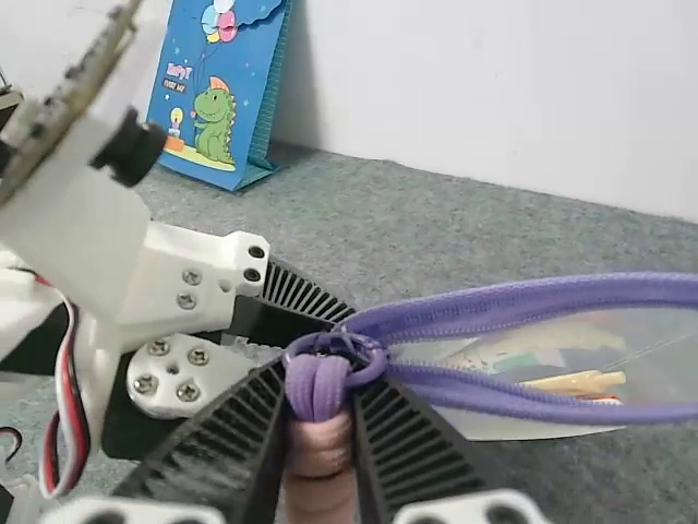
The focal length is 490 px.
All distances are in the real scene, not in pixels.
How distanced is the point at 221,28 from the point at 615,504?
619mm

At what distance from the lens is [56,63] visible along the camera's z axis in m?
0.923

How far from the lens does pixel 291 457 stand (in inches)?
4.17

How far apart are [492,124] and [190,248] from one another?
452 millimetres

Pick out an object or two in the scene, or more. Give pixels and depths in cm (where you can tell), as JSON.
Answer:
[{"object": "pouch", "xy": [545, 349]}, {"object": "white wall", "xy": [491, 87], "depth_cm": 51.7}]

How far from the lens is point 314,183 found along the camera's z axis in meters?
0.607

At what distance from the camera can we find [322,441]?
0.338 ft

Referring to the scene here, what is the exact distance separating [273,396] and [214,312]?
0.055m

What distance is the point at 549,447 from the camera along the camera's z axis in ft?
0.989

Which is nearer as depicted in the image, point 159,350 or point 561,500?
point 159,350

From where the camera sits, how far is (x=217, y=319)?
0.499 ft

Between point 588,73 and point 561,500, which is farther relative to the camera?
point 588,73

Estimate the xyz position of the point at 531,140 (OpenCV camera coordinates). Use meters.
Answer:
(0.182, -0.129, 0.522)

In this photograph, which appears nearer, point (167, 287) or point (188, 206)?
point (167, 287)

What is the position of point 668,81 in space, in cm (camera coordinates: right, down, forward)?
(26.9, -15.8, 43.0)

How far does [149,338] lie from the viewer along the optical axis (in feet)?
0.459

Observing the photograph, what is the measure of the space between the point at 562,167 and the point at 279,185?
12.86 inches

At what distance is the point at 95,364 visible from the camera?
0.434ft
